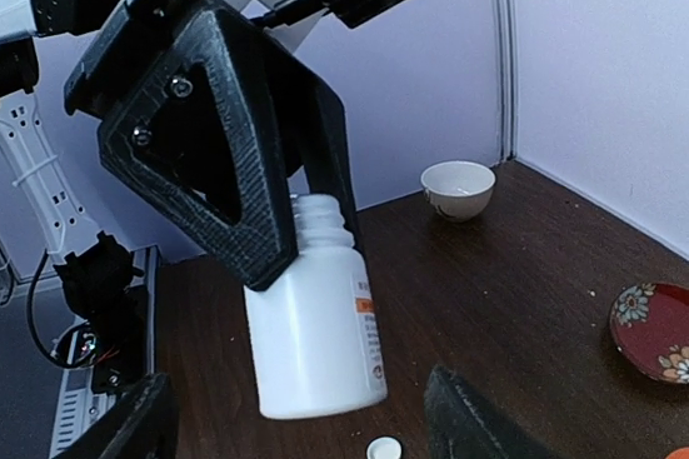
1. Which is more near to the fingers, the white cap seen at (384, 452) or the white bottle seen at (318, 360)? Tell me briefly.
The white bottle is the nearer one.
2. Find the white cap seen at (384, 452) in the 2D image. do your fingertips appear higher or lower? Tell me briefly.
The fingertips are higher in the 2D image.
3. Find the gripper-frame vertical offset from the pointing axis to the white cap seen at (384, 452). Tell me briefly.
It's 26.6 cm down in the gripper's frame.
